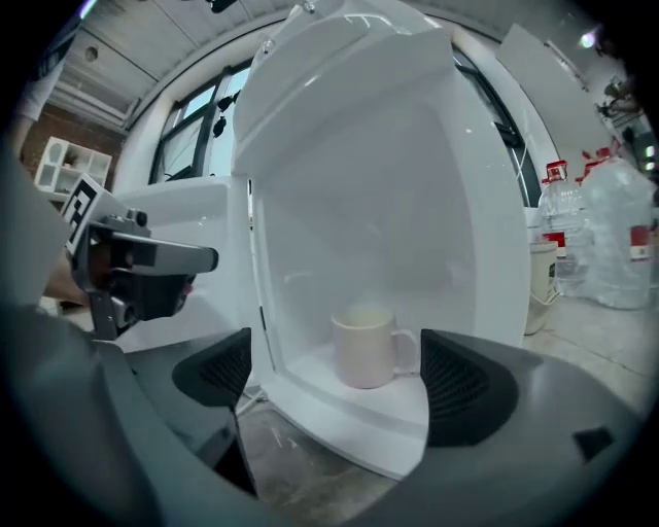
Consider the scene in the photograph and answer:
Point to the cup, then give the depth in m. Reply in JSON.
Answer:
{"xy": [366, 346], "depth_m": 0.158}

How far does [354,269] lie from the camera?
31.3 cm

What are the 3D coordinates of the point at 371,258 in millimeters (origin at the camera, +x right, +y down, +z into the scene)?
(80, -2, 296)

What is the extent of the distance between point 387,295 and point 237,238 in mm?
281

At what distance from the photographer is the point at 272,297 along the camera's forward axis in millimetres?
227

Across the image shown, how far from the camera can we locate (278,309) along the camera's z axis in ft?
0.762

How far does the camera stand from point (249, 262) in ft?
0.731

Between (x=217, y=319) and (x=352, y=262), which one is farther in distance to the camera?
(x=352, y=262)

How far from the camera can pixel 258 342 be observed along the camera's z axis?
224mm

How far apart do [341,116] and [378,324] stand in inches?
8.53

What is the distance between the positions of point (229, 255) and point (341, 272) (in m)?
0.206

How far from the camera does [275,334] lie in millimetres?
233

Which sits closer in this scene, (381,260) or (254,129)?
(254,129)

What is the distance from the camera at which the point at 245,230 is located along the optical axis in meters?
0.220

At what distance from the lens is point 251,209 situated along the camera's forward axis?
0.225 m

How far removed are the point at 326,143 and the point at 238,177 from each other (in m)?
0.158

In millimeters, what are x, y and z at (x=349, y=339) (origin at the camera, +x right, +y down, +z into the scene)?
(22, 89, 162)

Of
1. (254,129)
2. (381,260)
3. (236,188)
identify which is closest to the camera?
(254,129)
